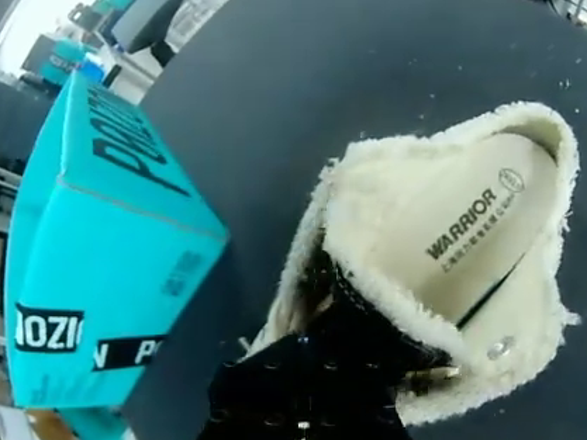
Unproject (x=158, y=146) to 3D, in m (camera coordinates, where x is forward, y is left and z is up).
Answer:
(0.327, 0.163, 0.089)

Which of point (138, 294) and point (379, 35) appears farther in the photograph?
point (379, 35)

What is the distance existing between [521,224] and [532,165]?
36mm

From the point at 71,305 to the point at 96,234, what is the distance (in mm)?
69

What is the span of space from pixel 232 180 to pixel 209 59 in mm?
241

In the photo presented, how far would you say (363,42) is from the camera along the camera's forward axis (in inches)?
9.73

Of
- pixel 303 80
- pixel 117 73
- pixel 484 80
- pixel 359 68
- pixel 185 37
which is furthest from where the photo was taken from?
pixel 185 37

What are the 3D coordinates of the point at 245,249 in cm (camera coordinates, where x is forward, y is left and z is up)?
(24.7, 4.0, -2.5)

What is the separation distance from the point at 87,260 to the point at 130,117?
0.857ft

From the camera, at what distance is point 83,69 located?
885 millimetres

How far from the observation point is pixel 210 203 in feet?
0.938

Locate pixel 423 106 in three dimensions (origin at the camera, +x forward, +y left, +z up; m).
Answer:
(0.200, -0.098, 0.088)

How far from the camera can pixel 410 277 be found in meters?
0.146

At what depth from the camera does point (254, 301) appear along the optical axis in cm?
22.9

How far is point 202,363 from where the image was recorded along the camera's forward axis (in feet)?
0.785

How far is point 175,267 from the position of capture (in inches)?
9.01

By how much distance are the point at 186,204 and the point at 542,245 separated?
25.3cm

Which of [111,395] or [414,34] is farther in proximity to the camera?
[111,395]

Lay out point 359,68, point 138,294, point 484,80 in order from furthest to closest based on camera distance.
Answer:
point 359,68 > point 138,294 > point 484,80

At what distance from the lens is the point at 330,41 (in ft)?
0.887

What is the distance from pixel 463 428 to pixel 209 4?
3.180 m

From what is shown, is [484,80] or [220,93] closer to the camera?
[484,80]

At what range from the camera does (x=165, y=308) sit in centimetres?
24.7
